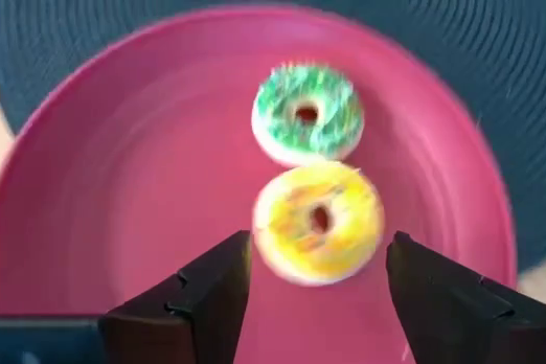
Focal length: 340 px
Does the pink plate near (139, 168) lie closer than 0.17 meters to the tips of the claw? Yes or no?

yes

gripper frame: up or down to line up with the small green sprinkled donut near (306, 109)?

up

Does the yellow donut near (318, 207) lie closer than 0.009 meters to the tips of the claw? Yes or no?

no

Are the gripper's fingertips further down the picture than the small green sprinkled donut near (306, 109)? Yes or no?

yes

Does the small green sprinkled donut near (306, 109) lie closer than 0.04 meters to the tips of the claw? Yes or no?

no

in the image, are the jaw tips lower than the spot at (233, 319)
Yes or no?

no

